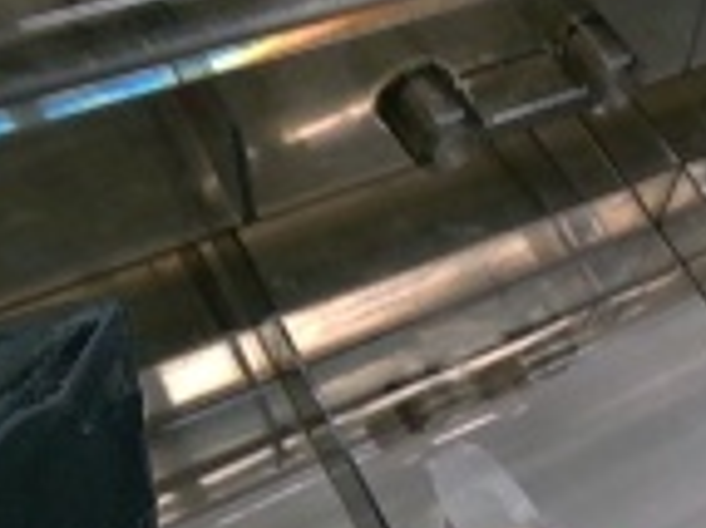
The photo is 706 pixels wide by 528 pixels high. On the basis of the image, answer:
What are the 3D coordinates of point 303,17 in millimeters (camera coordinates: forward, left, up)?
(125, 5, 27)

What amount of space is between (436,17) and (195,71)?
2.9 cm

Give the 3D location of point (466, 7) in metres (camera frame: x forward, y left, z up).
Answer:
(0.133, -0.014, 0.031)

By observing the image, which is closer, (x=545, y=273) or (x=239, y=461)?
(x=239, y=461)

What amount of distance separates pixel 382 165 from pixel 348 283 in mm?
78

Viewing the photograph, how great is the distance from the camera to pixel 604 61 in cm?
13.9

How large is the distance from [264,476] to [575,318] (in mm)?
70

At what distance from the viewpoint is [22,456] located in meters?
0.079

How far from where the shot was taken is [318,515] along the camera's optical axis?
0.198 metres

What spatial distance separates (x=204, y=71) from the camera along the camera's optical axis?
12.5 centimetres

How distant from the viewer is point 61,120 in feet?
0.401

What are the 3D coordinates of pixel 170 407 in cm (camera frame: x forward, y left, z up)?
(21.1, 3.3, -2.7)

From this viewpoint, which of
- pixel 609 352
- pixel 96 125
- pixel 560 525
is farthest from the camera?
pixel 609 352

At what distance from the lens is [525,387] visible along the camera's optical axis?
0.693 feet

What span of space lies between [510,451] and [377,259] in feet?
0.169

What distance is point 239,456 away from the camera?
0.205m

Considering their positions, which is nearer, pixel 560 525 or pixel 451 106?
pixel 451 106

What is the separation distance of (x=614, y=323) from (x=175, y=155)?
11.7cm

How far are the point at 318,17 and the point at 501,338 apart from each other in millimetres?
107

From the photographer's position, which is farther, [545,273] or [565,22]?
[545,273]

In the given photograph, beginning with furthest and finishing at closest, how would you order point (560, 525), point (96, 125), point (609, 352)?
point (609, 352) → point (560, 525) → point (96, 125)

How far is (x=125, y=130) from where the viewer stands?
0.417ft

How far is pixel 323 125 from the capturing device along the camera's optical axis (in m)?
0.139
